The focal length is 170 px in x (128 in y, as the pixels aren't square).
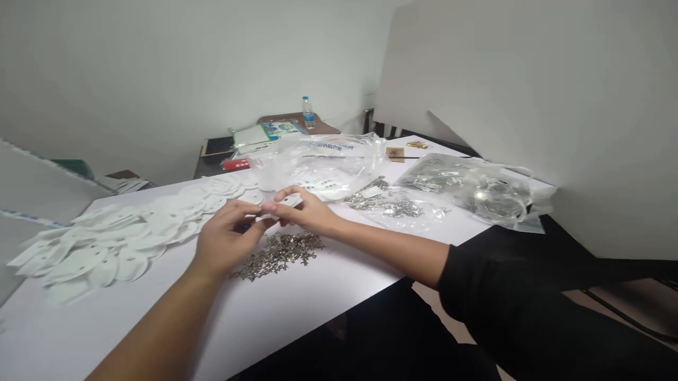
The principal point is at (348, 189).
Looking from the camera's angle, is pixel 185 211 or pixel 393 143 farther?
pixel 393 143

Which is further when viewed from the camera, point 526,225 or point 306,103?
point 306,103

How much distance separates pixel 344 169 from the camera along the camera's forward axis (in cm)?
58.4

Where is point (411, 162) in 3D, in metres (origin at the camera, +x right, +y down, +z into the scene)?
(0.237, -0.136, 0.626)

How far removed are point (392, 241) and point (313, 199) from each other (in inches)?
5.66

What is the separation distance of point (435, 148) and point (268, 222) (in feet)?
2.474

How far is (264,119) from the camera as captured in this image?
1142 mm

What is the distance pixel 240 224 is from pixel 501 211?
54.9 cm

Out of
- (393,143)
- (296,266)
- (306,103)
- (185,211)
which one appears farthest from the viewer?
(306,103)

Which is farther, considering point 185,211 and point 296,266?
point 185,211

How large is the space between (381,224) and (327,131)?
90.6cm

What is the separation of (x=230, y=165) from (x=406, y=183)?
0.655 m

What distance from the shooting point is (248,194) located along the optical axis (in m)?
0.482

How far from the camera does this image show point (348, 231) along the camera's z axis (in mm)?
242

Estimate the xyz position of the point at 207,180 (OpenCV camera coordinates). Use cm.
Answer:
(-38.4, -3.3, 45.4)

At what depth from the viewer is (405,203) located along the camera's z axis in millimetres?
444

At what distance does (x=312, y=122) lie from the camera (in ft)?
3.444

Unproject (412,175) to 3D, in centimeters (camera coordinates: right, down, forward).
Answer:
(18.8, -5.5, 48.6)

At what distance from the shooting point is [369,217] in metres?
0.401

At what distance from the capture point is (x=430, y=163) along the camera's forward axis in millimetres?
501

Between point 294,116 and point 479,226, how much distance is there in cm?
138.8

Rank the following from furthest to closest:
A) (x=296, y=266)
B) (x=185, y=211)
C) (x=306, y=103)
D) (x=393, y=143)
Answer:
(x=306, y=103) > (x=393, y=143) > (x=185, y=211) > (x=296, y=266)

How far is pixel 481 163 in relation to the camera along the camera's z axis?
49.0 centimetres
